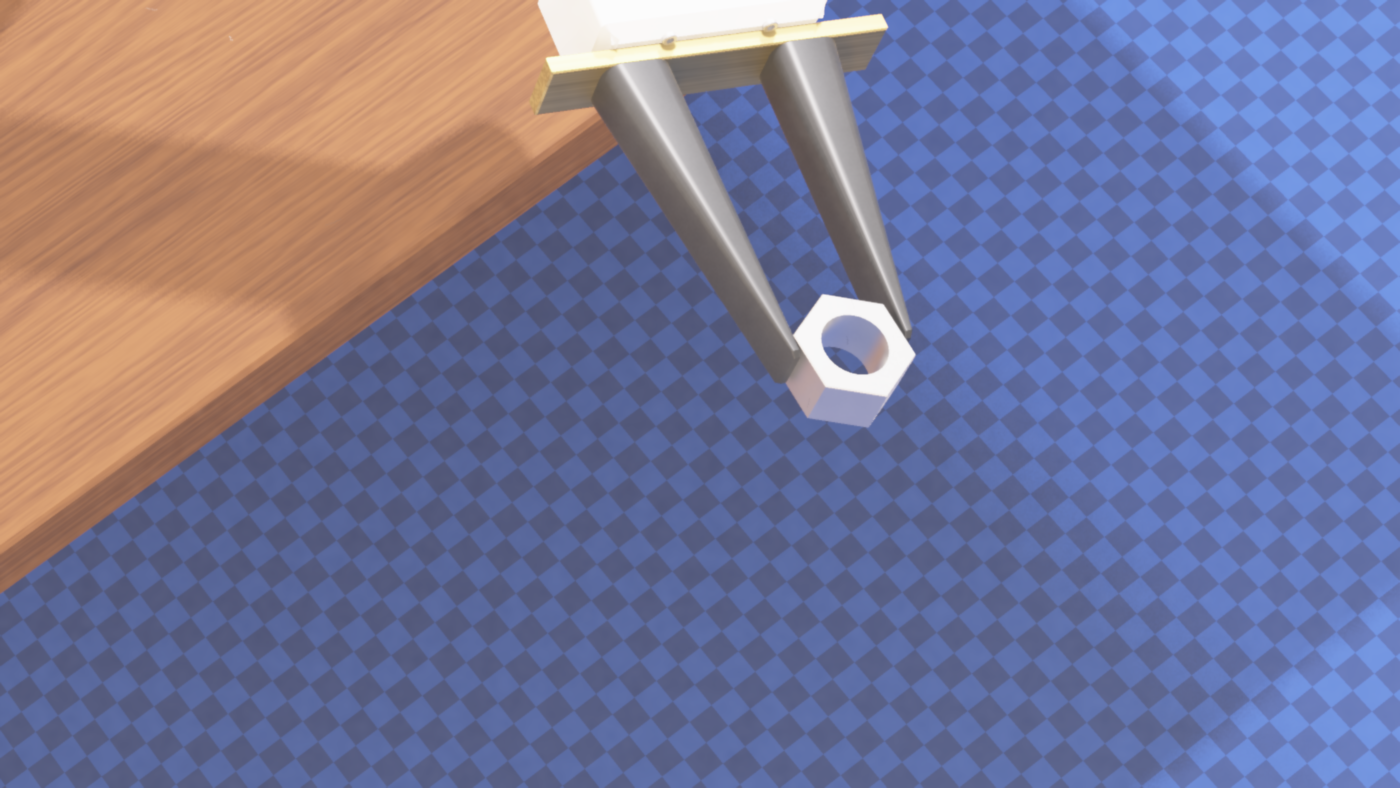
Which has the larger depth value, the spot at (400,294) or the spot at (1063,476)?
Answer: spot at (1063,476)
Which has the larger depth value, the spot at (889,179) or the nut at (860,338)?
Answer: spot at (889,179)
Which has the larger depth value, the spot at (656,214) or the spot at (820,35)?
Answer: spot at (656,214)
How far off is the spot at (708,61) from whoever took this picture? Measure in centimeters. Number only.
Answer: 100.0
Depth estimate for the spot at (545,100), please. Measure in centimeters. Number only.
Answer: 98.5
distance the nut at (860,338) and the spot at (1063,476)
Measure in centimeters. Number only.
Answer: 88.4
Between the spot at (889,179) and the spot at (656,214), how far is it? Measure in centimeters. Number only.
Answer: 13.6
